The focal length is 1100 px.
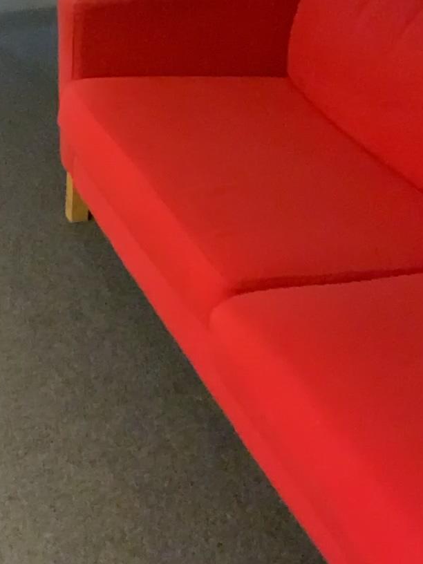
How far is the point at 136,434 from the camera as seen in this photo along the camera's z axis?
2.21 metres

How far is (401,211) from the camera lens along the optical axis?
7.34 ft

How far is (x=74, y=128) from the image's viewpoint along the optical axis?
8.09 ft

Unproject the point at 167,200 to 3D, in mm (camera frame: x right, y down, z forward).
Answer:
(-84, -155, 2128)

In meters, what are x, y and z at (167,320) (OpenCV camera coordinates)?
(-0.08, 0.07, 2.11)

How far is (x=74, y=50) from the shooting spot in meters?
2.56

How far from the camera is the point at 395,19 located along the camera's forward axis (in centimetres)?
242

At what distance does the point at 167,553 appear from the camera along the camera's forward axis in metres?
1.96

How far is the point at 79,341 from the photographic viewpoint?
8.06 ft

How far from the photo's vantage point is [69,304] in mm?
2569

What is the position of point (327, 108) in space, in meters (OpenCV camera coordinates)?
(0.27, -0.41, 2.57)

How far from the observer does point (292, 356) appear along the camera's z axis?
1759 millimetres
